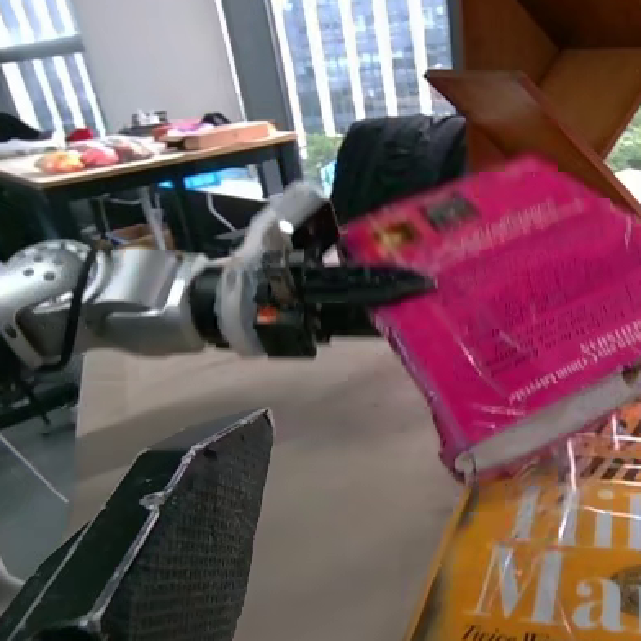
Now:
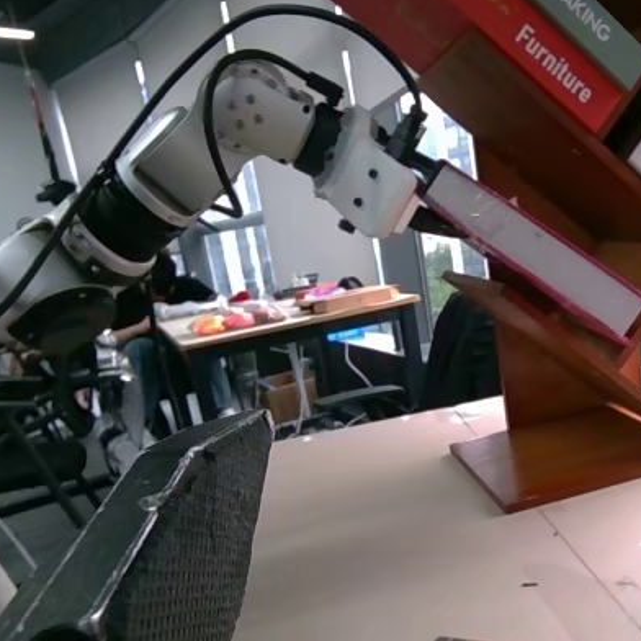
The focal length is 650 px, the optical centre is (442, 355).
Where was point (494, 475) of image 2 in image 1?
hidden
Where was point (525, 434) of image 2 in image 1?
hidden
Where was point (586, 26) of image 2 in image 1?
out of view
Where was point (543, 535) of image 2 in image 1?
hidden
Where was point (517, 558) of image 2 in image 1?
hidden
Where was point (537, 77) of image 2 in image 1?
out of view
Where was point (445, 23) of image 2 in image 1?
out of view
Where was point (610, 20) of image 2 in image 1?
out of view
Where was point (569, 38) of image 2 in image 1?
out of view
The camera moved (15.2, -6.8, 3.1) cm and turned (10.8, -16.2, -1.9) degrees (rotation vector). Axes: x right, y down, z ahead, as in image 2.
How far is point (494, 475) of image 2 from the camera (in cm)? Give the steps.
Same point in image 1: hidden, so can't triangulate
Depth by eye ~ 51.5 cm
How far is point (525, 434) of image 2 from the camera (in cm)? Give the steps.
Same point in image 1: hidden, so can't triangulate
Depth by eye ~ 59.5 cm
